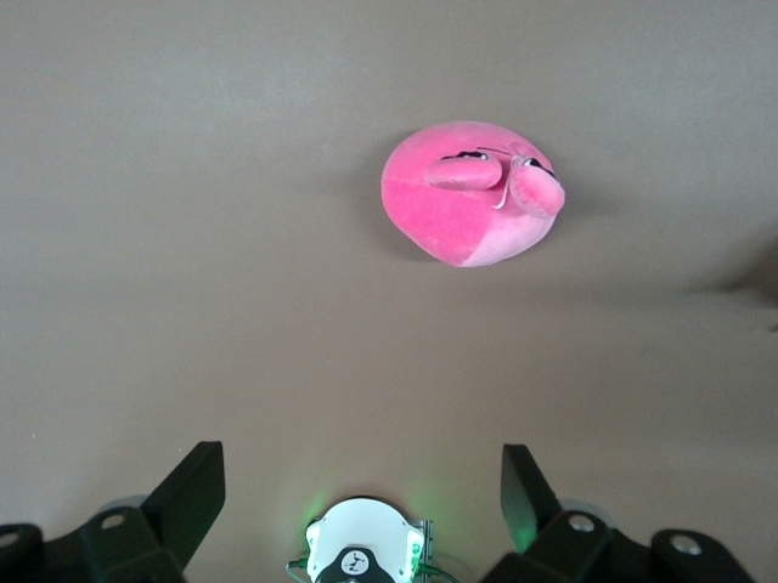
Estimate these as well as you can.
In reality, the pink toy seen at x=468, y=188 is 166 mm wide.
